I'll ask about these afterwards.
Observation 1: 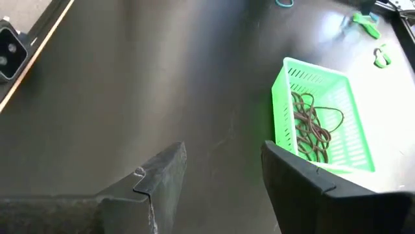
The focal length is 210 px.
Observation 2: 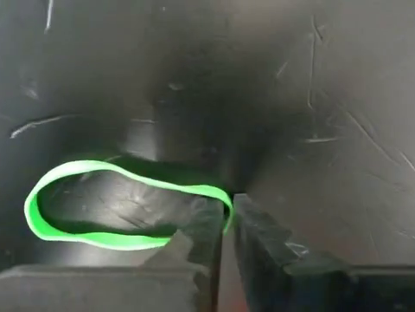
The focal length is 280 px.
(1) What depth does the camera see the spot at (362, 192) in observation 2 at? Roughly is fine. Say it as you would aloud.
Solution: eleven centimetres
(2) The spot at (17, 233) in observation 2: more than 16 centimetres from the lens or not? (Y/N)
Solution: N
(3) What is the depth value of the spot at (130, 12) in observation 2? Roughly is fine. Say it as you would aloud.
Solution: eight centimetres
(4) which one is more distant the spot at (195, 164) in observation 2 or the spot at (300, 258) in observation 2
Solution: the spot at (195, 164) in observation 2
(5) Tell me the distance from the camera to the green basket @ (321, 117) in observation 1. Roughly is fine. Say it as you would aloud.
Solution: thirty-two centimetres
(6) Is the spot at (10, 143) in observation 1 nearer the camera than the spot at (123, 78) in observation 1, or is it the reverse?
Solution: the spot at (10, 143) in observation 1
